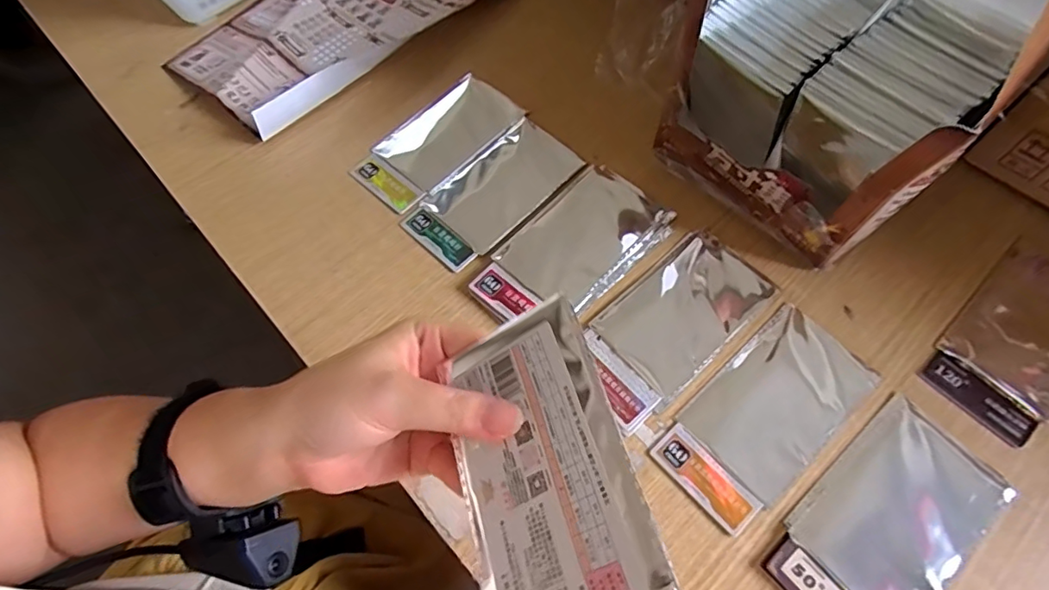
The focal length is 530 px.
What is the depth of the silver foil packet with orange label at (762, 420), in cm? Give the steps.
Edges: (838, 342), (689, 497)
Real size ≈ 13.7 cm
Apparent size = √((838 - 689)² + (497 - 342)²) = 215 px
Depth = focal length × real size / apparent size = 530 × 13.7 / 215 = 33.8 cm
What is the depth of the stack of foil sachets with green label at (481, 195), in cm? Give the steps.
Edges: (427, 250), (556, 138)
Real size ≈ 13.6 cm
Apparent size = √((556 - 427)² + (250 - 138)²) = 171 px
Depth = focal length × real size / apparent size = 530 × 13.6 / 171 = 42.2 cm
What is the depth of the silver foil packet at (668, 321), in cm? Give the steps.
Edges: (617, 421), (763, 275)
Real size ≈ 14.1 cm
Apparent size = √((763 - 617)² + (421 - 275)²) = 206 px
Depth = focal length × real size / apparent size = 530 × 14.1 / 206 = 36.3 cm
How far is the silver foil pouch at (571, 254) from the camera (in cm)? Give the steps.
Edges: (498, 319), (641, 190)
Real size ≈ 14.2 cm
Apparent size = √((641 - 498)² + (319 - 190)²) = 193 px
Depth = focal length × real size / apparent size = 530 × 14.2 / 193 = 39.0 cm
